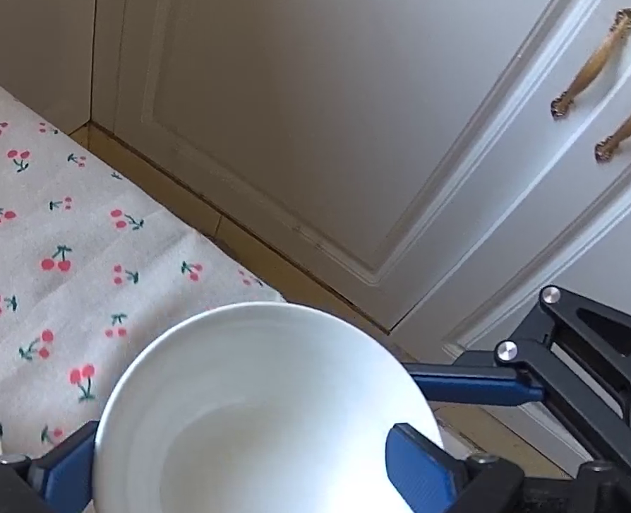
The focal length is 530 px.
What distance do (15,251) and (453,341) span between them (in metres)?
0.640

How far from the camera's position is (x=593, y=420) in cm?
14.0

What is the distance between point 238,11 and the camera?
1.931 ft

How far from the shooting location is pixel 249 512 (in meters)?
0.142

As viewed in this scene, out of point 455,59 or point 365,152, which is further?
point 365,152

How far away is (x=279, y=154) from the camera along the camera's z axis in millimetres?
710

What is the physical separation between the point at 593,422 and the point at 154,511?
131mm

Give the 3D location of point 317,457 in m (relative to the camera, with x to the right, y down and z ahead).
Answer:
(0.002, 0.063, 0.157)

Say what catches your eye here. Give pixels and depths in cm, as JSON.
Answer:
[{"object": "cabinet doors", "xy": [327, 78], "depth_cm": 59.3}]

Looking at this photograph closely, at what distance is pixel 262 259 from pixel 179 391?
711 millimetres

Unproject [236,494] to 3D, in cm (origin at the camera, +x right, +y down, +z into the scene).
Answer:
(-2.2, 7.0, 14.3)

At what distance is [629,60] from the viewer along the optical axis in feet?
1.301

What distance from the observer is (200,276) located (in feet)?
0.820

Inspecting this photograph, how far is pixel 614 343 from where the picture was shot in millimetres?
160

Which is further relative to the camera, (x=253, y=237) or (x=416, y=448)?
(x=253, y=237)

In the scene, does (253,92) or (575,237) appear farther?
(253,92)

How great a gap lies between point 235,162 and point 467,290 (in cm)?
37.6

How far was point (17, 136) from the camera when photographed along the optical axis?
261 mm
